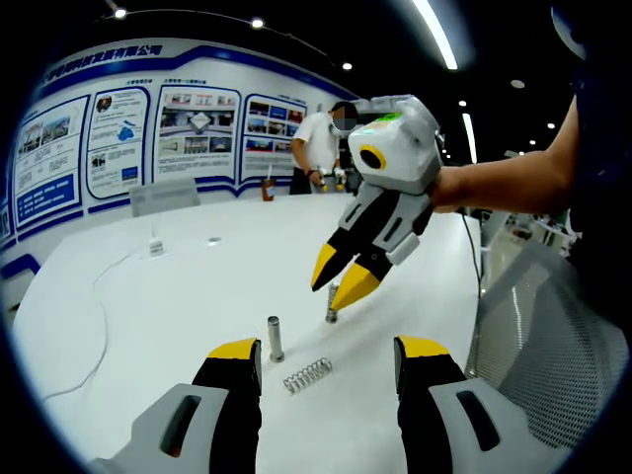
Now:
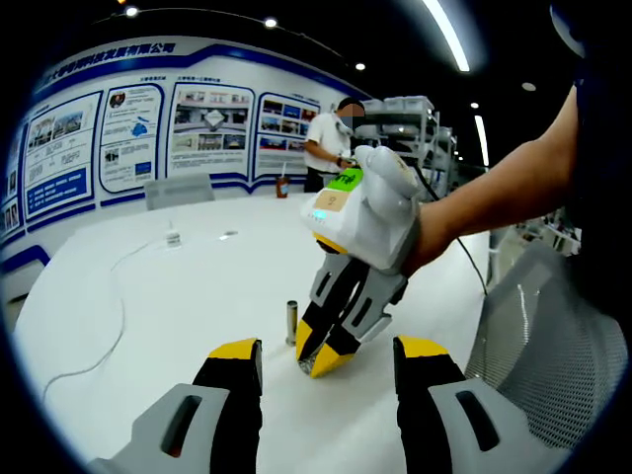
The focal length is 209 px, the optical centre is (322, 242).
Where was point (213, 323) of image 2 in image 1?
[196, 337]
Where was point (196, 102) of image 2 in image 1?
[182, 104]
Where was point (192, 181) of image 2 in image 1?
[177, 185]
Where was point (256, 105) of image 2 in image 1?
[242, 106]
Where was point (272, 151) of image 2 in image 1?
[258, 153]
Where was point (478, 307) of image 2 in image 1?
[473, 308]
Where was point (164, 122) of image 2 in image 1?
[150, 126]
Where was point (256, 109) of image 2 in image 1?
[242, 110]
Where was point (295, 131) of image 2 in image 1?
[282, 133]
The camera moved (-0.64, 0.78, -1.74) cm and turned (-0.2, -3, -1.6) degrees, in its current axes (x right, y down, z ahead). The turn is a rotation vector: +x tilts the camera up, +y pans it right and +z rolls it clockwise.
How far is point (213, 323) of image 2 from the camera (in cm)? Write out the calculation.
In image 1: (196, 337)
Lens distortion: too large to triangulate
Estimated depth: about 23.2 cm
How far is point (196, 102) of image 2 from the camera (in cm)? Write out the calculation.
In image 1: (182, 104)
Lens distortion: too large to triangulate
Estimated depth: about 147.9 cm
